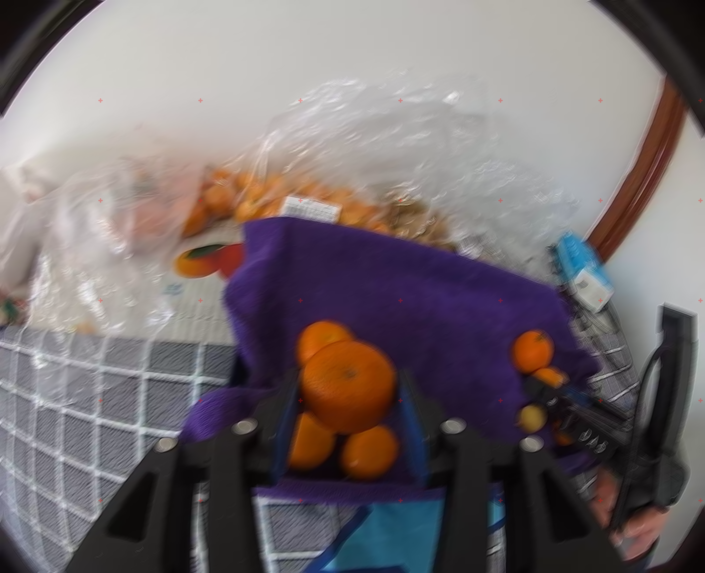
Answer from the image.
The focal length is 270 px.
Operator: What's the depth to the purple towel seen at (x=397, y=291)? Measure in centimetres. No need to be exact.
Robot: 24
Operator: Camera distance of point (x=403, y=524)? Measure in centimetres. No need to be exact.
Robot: 13
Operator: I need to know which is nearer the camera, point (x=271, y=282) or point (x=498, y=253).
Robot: point (x=271, y=282)
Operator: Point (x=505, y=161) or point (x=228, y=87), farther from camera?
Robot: point (x=505, y=161)
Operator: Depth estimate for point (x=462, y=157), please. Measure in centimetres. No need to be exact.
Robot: 27
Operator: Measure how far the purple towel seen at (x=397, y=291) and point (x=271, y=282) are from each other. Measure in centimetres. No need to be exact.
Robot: 11
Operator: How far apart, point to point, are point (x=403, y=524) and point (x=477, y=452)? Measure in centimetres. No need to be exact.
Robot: 12
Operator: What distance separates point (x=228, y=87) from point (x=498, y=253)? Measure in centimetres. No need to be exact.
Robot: 37
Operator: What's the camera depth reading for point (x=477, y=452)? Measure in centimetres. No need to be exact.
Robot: 6
